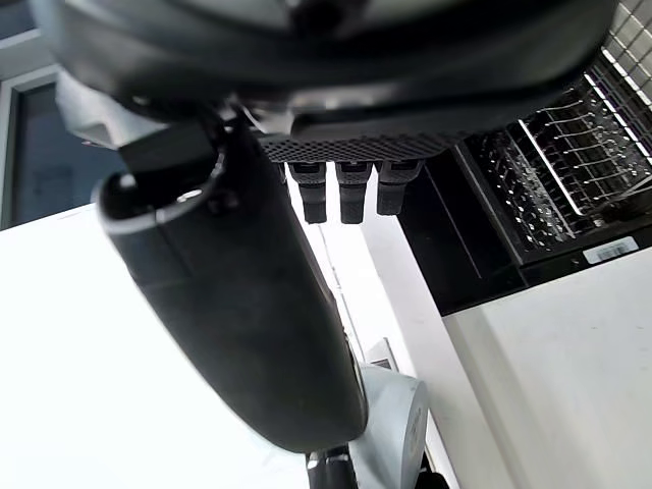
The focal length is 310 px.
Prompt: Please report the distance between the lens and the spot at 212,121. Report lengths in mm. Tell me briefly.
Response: Looks like 49 millimeters.

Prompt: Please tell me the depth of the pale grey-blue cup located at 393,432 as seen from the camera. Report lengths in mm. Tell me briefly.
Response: Maybe 183 millimeters.

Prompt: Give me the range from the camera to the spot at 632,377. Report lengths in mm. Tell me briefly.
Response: Depth: 283 millimeters.

